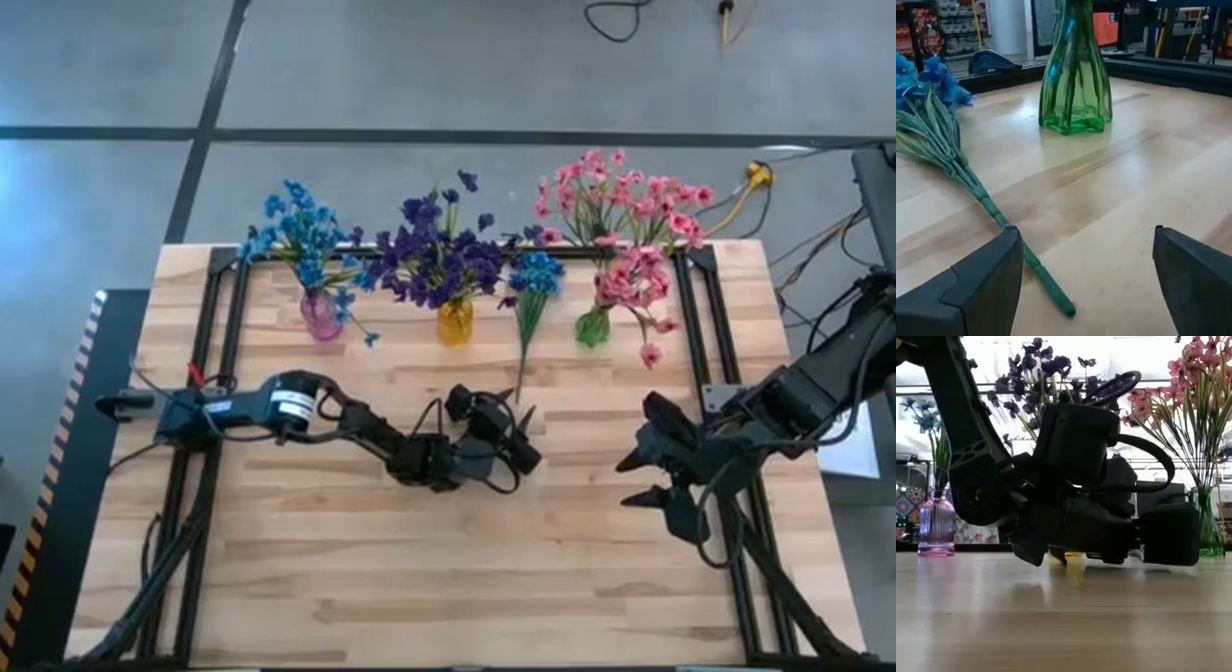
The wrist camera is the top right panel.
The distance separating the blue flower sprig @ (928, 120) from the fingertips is 7 in.
